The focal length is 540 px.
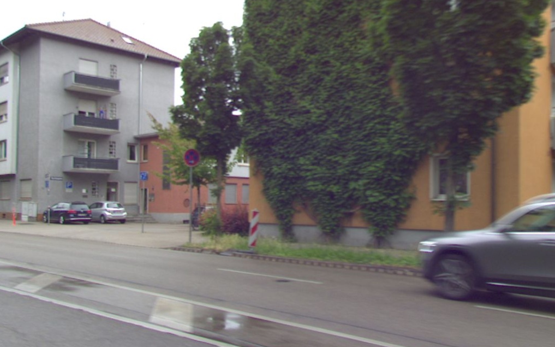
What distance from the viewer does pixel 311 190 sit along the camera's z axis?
18.5 meters

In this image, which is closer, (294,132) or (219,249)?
(219,249)

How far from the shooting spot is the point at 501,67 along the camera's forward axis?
11188mm

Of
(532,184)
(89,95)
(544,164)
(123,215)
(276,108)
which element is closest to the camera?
(532,184)

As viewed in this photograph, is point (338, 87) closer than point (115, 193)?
Yes

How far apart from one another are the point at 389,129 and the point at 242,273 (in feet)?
26.2

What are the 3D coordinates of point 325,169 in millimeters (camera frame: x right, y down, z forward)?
(1690, -118, 18984)

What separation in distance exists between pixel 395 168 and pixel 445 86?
237 inches

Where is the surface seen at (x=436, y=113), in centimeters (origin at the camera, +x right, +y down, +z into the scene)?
(366, -134, 1248)

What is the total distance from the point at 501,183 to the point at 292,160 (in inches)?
296

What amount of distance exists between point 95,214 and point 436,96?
97.8ft

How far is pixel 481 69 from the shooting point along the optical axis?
1121cm

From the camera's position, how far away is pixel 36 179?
38585 millimetres

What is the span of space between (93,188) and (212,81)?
88.6 ft

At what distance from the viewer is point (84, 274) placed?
453 inches

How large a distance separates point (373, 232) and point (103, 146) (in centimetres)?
2971

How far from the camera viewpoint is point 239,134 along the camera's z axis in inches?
701

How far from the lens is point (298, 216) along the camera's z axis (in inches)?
788

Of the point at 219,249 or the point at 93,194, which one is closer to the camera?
the point at 219,249

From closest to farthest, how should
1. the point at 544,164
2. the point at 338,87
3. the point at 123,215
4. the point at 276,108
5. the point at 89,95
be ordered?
the point at 544,164
the point at 338,87
the point at 276,108
the point at 123,215
the point at 89,95

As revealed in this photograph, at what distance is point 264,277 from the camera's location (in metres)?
11.3

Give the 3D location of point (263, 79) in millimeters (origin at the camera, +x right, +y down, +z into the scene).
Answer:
(-448, -2944, 17673)

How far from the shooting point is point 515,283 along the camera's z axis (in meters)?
7.70
